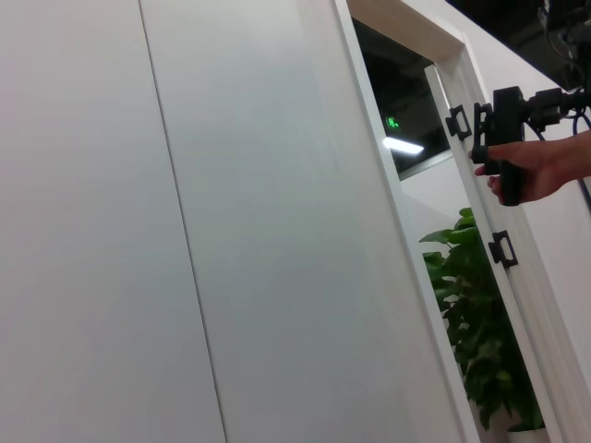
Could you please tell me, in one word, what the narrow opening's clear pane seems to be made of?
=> Glass
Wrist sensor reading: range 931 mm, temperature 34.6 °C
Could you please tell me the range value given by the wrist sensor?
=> It reads 931 mm.
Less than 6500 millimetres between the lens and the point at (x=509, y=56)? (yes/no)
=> Yes
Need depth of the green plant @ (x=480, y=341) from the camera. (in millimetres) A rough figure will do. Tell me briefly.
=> That's 3310 millimetres.
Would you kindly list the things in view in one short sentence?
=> There are large pale panels, a narrow window, black handles, a leafy plant, a ceiling light, a green sign and a hand holding a black device.
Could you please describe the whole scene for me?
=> The view is tilted and looks up at large, plain pale panels beside a narrow, white-framed opening. Through the opening there are green leaves, a dark ceiling and a bright light. On the right, a hand holds a black device near two black handles.
